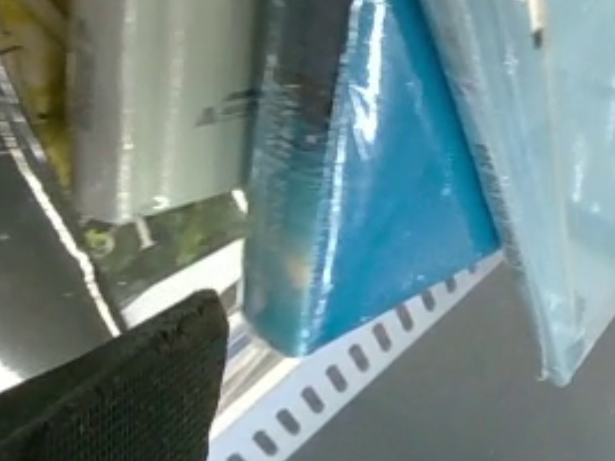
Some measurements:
How far away does the spot at pixel (386, 358) sit from the point where this was shot?
[1] 0.16 meters
[2] 0.34 meters
[3] 0.70 meters
[2]
How far away does the spot at pixel (219, 127) sit from the point where this was shot?
[1] 0.19 meters
[2] 0.29 meters
[3] 0.44 meters
[1]
How far away does the spot at pixel (489, 81) sit from the point where this was shot?
[1] 0.25 meters
[2] 0.09 meters
[3] 0.13 meters
[4] 0.18 meters
[4]
How far away does the spot at pixel (606, 255) sit from the point where this was shot?
[1] 0.28 meters
[2] 0.07 meters
[3] 0.14 meters
[1]
